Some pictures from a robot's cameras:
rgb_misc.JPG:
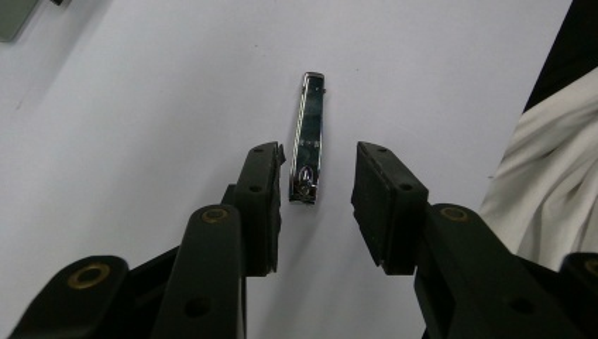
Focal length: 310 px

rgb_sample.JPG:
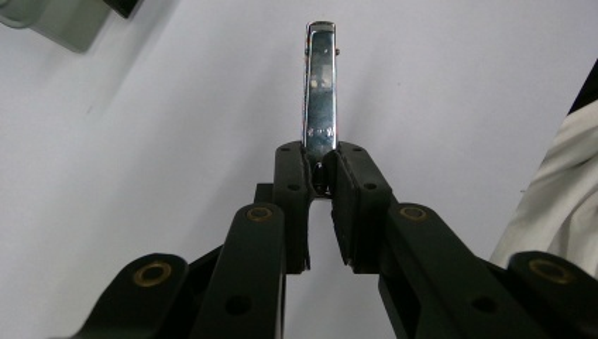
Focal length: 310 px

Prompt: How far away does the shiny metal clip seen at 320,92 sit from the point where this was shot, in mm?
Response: 93

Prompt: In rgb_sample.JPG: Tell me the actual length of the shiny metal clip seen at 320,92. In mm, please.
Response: 43

